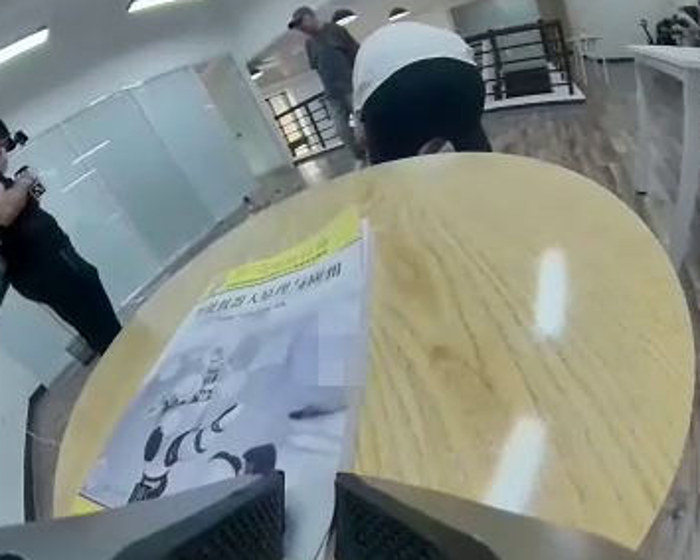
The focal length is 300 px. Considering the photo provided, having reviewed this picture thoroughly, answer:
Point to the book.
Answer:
(244,355)

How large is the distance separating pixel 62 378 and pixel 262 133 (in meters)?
5.093

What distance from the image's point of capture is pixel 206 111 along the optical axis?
164.69 inches

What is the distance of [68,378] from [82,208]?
6.662 feet

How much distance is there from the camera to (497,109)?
364.2 cm

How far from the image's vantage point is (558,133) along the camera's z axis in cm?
238.4

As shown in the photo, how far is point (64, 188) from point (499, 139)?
15.382 feet

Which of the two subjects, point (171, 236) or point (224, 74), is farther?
point (224, 74)

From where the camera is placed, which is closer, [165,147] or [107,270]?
[107,270]

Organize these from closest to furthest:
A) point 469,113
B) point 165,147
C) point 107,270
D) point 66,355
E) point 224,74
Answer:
point 469,113 → point 66,355 → point 107,270 → point 165,147 → point 224,74

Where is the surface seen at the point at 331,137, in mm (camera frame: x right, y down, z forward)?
(-303, -2674, 5455)

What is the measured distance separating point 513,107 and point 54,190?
5673 mm

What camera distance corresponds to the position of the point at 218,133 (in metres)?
4.387

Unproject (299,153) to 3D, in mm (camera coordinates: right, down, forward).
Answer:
(-948, -2535, 5775)

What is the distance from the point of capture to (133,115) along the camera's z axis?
3.241m

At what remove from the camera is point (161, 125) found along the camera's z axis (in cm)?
357.9

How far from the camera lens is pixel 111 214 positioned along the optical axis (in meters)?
3.073

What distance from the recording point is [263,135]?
17.497 ft
